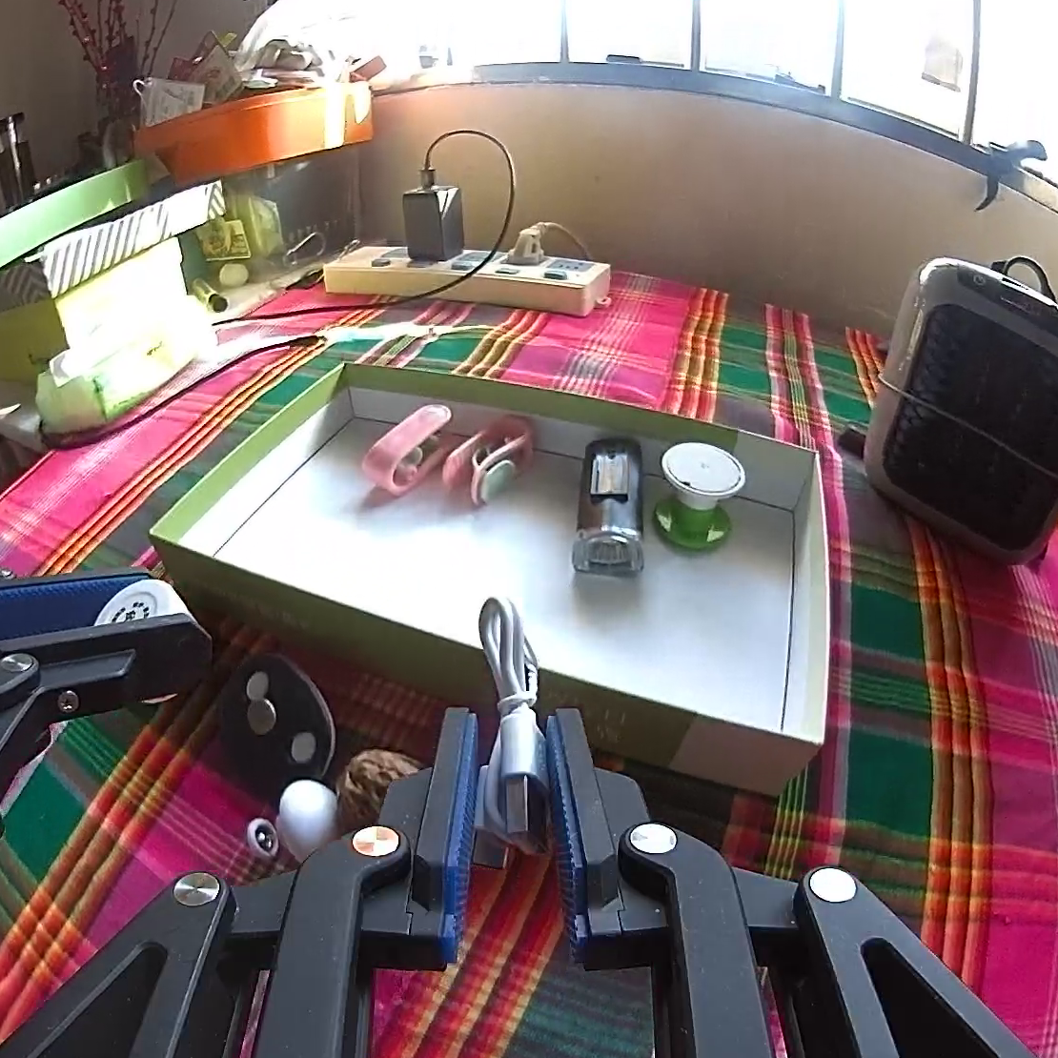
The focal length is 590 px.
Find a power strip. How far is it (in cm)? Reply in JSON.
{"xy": [564, 286], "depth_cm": 40.2}
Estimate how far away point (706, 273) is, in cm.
51.6
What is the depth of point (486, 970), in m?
0.13
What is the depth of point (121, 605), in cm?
12.7
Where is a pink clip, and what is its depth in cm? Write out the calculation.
Position in the image: (411, 449)
Endpoints: (373, 483), (451, 414)
Size in the image = √((451 − 373)² + (483 − 414)²) = 104 px
Actual size ≈ 4.8 cm
Distance = focal length × actual size / size in the image = 590 × 4.8 / 104 = 27.2 cm
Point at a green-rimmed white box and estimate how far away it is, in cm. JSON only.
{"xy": [691, 664], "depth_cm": 19.5}
